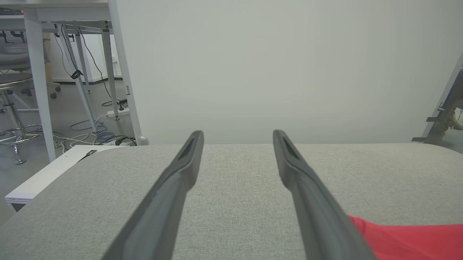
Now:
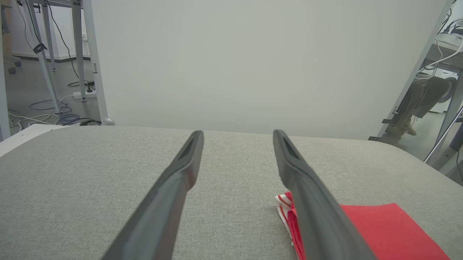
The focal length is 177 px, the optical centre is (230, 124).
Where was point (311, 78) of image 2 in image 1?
[343, 80]
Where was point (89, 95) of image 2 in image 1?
[122, 113]
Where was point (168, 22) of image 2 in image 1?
[192, 40]
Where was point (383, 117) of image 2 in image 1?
[426, 115]
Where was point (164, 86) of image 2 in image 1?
[192, 102]
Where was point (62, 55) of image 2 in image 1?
[95, 78]
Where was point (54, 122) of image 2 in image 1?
[92, 141]
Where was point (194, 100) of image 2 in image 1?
[221, 113]
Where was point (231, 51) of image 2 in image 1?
[256, 62]
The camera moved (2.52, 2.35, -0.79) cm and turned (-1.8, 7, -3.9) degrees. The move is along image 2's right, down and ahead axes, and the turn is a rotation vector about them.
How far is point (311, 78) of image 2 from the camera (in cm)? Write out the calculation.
In image 1: (343, 80)
Lens distortion: small
Without the rotation = (343, 80) rotated by (1.8, -7, 3.9) degrees = (318, 84)
Parallax in x = 318 - 311 = 7 px, too small to triangulate
Estimated depth: about 66.0 cm
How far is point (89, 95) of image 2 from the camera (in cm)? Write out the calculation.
In image 1: (122, 113)
Lens distortion: small
Without the rotation = (122, 113) rotated by (1.8, -7, 3.9) degrees = (91, 97)
Parallax in x = 91 - 89 = 2 px, too small to triangulate
Estimated depth: about 141.1 cm
